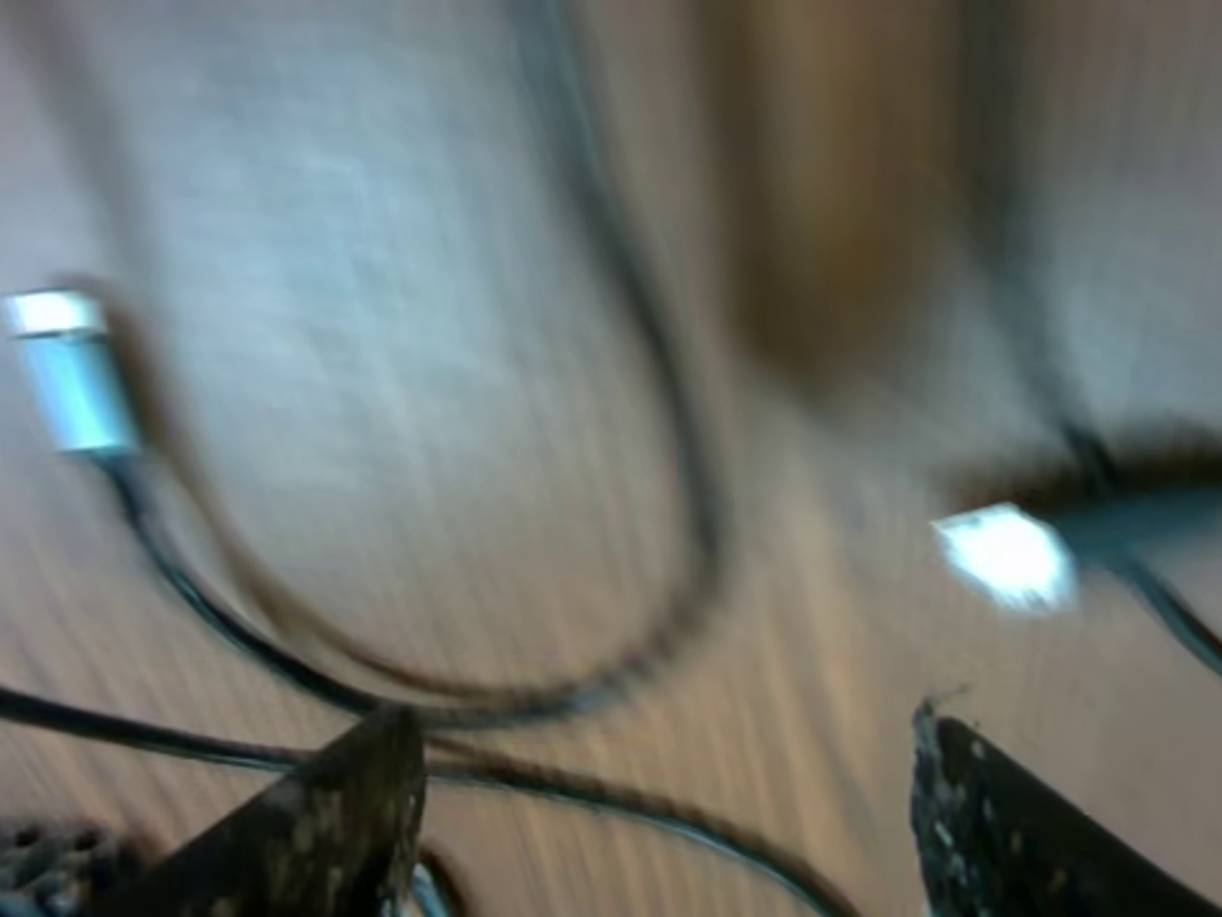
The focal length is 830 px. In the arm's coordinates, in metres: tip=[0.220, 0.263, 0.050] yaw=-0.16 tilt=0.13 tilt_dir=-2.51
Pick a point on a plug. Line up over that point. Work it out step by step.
Plug: pixel (57, 317)
Going straight down, the gripper lands at: (706, 486)
Error right in the image ~ -0.111 m
Error up in the image ~ 0.026 m
Image right, in the arm's axes = (cos(yaw), sin(yaw)) = (cos(-0.16), sin(-0.16)) = (0.987, -0.159)
Image up, in the arm's axes = (-sin(yaw), cos(yaw)) = (0.159, 0.987)
Move = error right * image right + error up * image up = -0.111 * (0.987, -0.159) + 0.026 * (0.159, 0.987) = (-0.105, 0.043) m
Target = tip + move = (0.220, 0.263) + (-0.105, 0.043) = (0.115, 0.306) m
Distance to move = sqrt((-0.105)**2 + 0.043**2) = 0.113 m
Lined up to begin with (within 0.02 m)? 0.113 >= 0.02, so no
